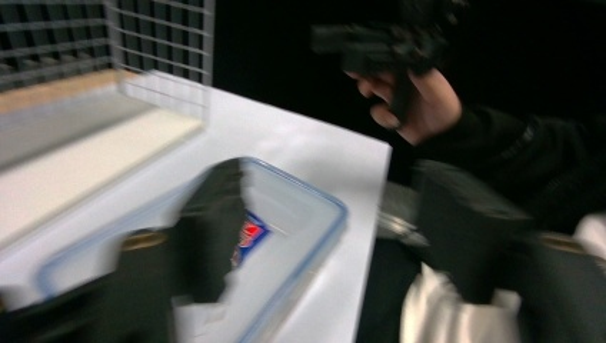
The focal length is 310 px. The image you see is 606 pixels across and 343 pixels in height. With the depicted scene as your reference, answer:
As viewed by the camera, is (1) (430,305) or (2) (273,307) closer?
(2) (273,307)

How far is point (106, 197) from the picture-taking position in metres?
0.315

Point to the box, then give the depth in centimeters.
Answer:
[300, 215], 35.3 centimeters

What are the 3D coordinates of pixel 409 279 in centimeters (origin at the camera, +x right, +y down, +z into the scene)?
(12.3, 12.5, 35.8)

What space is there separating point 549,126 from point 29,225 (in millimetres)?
541

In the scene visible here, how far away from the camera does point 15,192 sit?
0.284 meters

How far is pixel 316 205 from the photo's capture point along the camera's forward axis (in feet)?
1.226

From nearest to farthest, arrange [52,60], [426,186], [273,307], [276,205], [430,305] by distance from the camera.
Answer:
[426,186]
[273,307]
[430,305]
[276,205]
[52,60]

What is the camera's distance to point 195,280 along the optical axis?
0.074m

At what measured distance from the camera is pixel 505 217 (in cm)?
6.7

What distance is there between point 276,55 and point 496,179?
1.984ft

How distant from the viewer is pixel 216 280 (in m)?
0.077

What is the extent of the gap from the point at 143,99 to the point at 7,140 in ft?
0.623

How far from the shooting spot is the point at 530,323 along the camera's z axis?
0.059 meters

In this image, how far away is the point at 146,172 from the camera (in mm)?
362

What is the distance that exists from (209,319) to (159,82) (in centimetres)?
48.1

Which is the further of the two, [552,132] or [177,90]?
[177,90]

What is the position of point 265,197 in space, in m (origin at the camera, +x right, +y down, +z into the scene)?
(-0.045, 0.031, 0.367)
